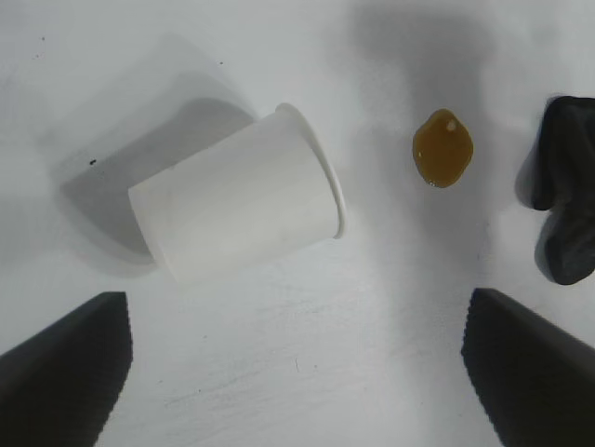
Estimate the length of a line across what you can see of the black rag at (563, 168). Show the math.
Real size ≈ 13.0 cm
Edge pixels: (563, 96), (563, 284)
Size in the image = 284 - 96 = 188 px
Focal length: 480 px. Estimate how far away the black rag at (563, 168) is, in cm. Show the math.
Depth = focal length * real size / size in the image = 480 * 13.0 / 188 = 33.2 cm
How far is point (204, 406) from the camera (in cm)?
24.9
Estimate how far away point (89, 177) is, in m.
0.216
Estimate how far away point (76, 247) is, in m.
0.216
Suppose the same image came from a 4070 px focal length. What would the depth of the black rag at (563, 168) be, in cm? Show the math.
Depth = focal length * real size / size in the image = 4070 * 13.0 / 188 = 281.4 cm
